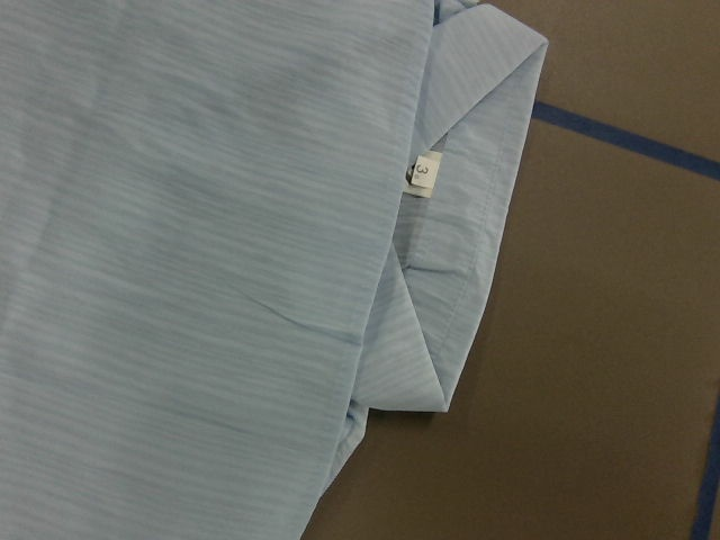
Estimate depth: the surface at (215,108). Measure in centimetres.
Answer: roughly 25.7 centimetres
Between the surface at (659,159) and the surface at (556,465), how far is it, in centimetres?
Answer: roughly 17.2 centimetres
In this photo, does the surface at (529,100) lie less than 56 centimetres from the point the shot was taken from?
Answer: yes
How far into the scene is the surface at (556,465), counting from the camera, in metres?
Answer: roughly 0.256 metres
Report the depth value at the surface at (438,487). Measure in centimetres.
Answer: roughly 24.9 centimetres
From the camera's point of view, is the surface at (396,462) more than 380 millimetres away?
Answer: no
